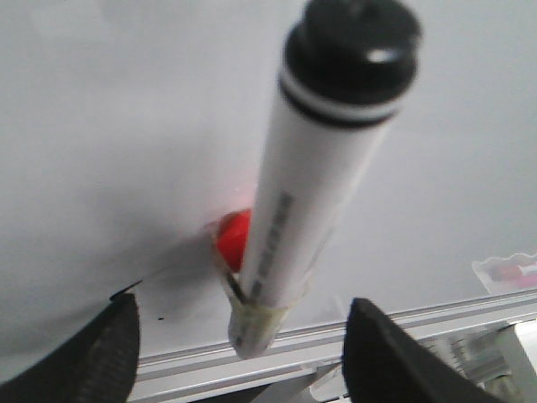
The photo shows the marker located at (348, 70), relative to the whiteboard located at (111, 117), on the right.
Pushing the marker located at (348, 70) to the whiteboard located at (111, 117) moves it, in depth from the camera, farther
